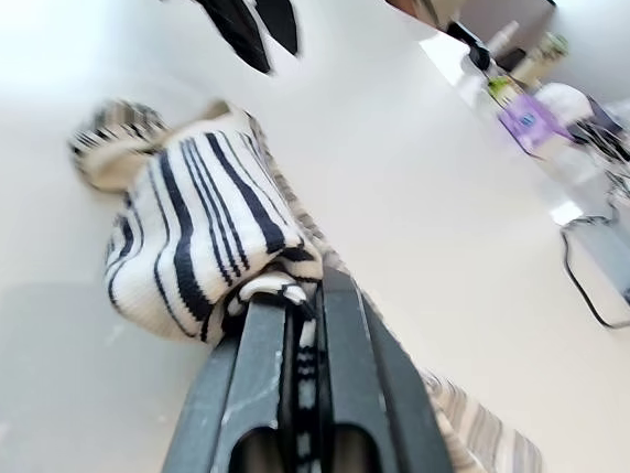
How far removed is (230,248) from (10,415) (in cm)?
13.2

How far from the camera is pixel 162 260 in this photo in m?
0.080

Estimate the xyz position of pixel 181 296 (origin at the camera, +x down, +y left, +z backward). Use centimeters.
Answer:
(1.3, 2.9, -7.2)

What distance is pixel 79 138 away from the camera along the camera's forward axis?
0.684 ft

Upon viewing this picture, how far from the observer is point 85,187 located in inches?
7.84

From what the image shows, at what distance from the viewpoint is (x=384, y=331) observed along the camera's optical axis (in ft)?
0.215

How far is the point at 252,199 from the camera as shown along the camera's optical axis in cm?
9.8

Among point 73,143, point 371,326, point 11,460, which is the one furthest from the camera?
point 73,143

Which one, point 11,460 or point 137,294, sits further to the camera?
point 11,460

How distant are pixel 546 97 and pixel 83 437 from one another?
960 mm

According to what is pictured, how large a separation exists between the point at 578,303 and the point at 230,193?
515mm

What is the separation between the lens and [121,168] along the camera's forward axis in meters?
0.205

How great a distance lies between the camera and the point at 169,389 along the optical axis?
158 millimetres

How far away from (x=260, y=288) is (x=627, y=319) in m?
0.650

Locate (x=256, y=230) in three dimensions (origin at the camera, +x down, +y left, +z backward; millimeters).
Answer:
(-1, 14, -81)

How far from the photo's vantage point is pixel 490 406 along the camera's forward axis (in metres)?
0.255

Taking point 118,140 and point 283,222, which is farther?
point 118,140

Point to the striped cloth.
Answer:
[198,236]
